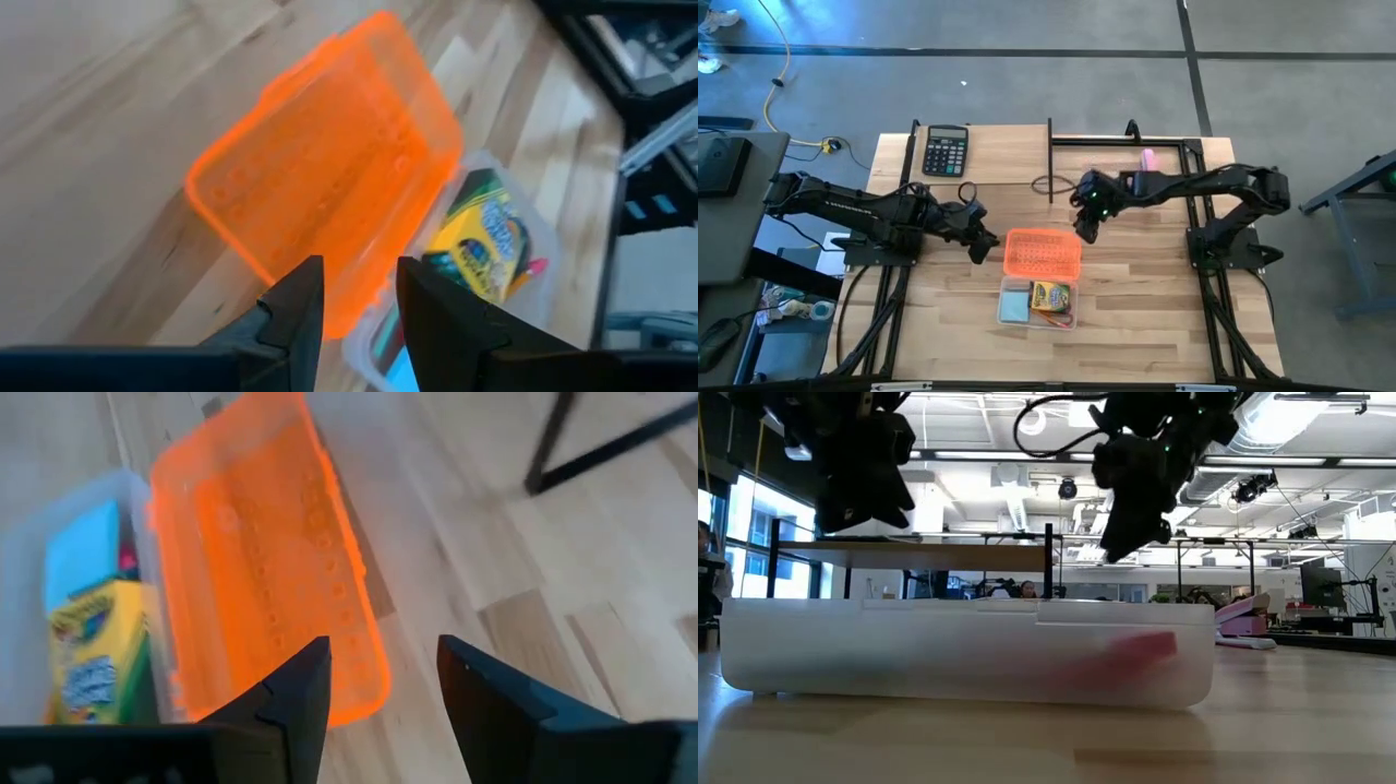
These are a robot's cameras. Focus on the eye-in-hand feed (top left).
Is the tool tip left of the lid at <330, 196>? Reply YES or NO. NO.
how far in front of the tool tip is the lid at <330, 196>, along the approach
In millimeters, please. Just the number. 164
